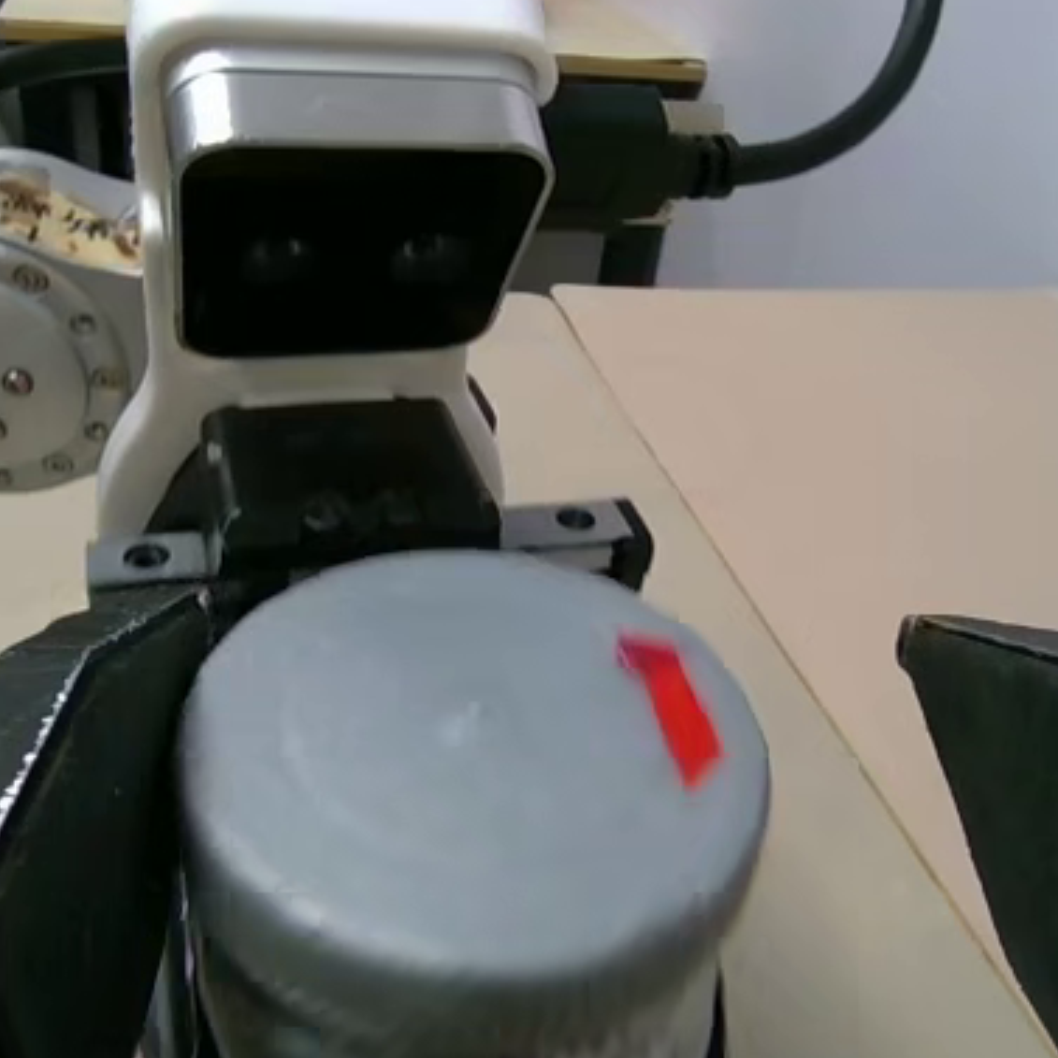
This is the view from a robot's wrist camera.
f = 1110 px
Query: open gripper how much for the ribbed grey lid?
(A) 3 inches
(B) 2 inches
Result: B
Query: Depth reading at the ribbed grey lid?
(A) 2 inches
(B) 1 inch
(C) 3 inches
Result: C
